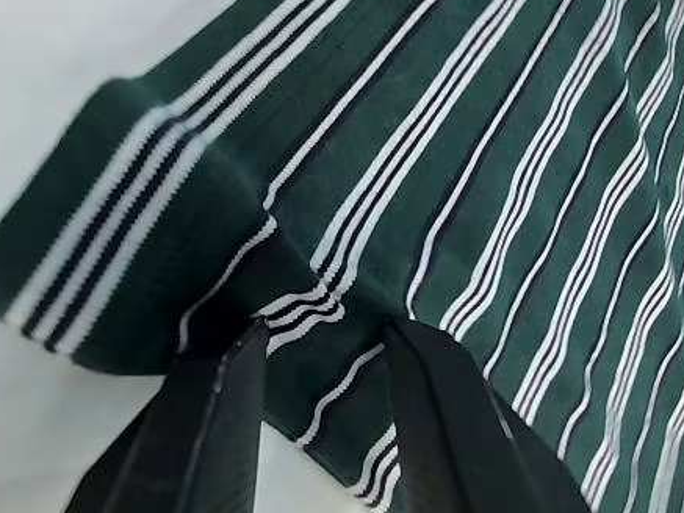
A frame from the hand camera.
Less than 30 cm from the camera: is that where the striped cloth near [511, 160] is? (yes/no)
yes
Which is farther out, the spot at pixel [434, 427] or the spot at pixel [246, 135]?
spot at pixel [246, 135]
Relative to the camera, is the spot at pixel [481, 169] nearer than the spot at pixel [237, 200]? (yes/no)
no
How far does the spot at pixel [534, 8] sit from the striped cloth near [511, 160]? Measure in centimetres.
5.0
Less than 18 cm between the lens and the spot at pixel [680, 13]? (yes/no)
no
